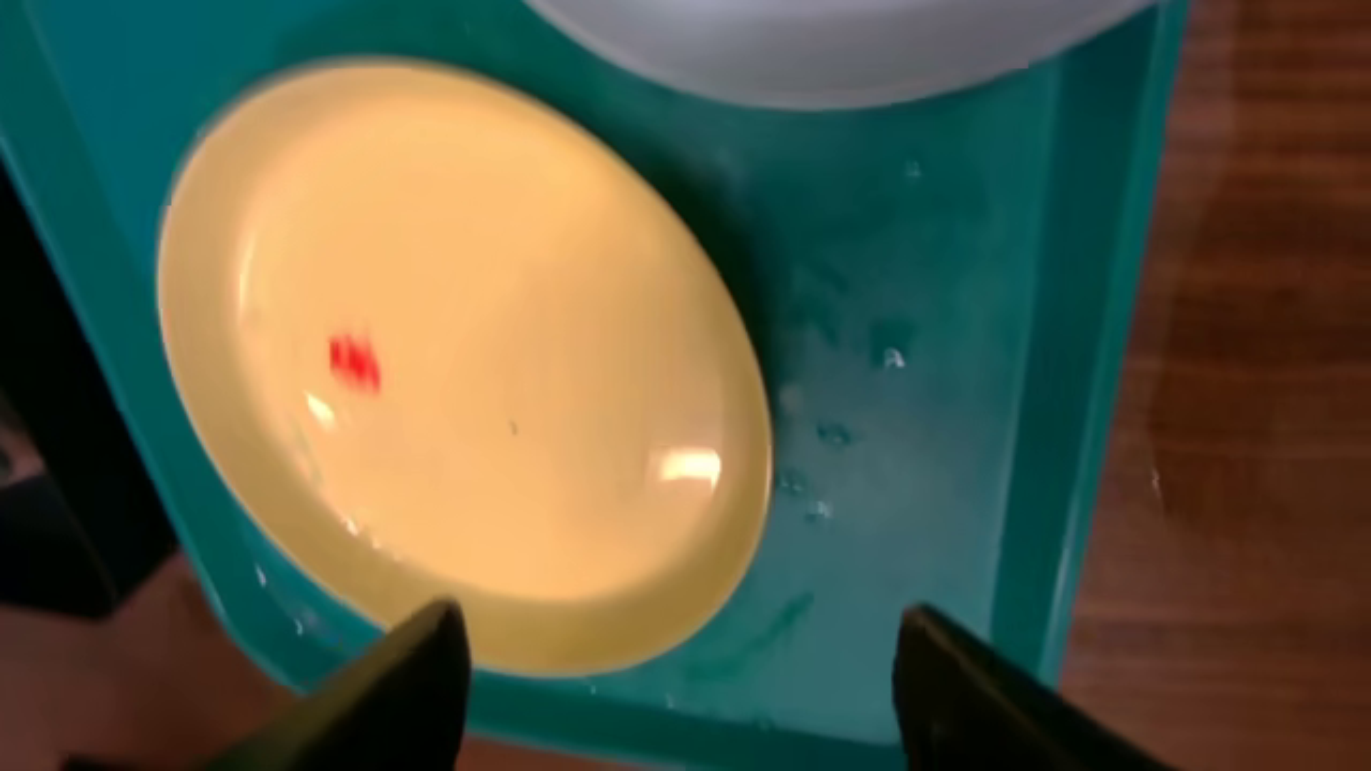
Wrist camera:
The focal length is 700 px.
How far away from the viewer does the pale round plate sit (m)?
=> About 0.21 m.
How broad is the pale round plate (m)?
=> About 0.19 m.
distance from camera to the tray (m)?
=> About 0.16 m.
